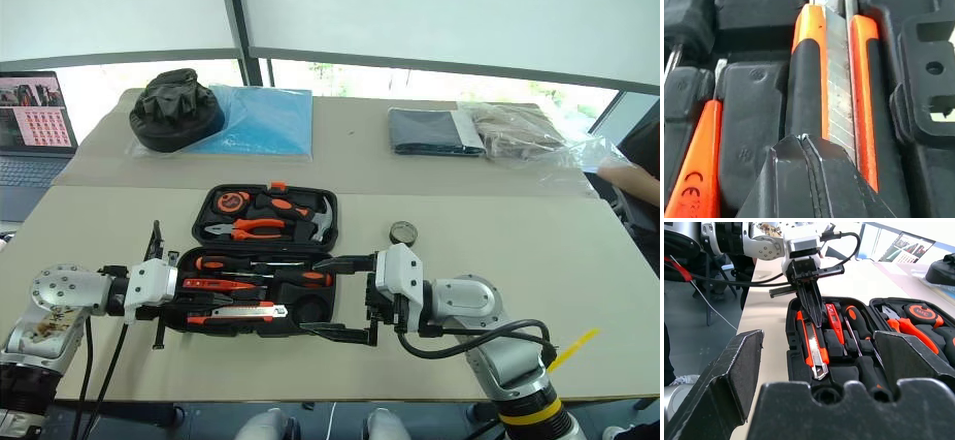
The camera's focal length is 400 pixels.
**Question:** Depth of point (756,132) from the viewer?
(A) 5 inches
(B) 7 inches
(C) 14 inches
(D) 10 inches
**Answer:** A

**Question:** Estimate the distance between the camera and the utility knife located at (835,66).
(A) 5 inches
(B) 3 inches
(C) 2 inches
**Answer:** A

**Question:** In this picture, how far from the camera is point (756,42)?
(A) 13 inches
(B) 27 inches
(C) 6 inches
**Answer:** C

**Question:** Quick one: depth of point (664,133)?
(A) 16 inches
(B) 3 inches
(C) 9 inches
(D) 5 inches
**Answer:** D

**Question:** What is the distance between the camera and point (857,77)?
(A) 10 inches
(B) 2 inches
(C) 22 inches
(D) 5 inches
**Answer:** D

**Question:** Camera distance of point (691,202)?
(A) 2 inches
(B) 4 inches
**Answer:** B

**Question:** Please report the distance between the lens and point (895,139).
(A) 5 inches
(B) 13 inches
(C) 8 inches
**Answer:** A

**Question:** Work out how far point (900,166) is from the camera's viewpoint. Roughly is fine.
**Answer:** 4 inches

